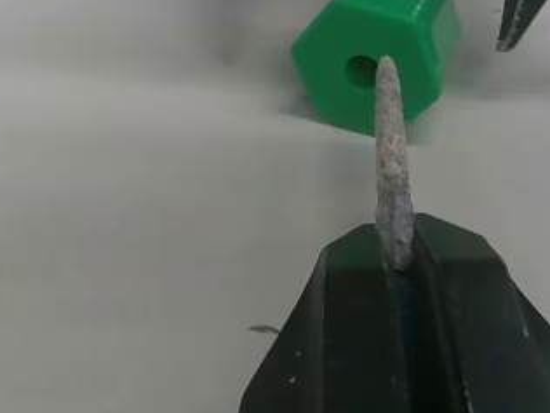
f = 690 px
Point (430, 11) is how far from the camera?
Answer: 13 cm
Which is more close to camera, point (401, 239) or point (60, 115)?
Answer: point (401, 239)
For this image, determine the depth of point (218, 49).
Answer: 17 cm
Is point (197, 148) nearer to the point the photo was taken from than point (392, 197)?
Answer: no
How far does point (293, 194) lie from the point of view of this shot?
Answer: 13 cm
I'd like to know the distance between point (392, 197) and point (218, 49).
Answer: 9 cm
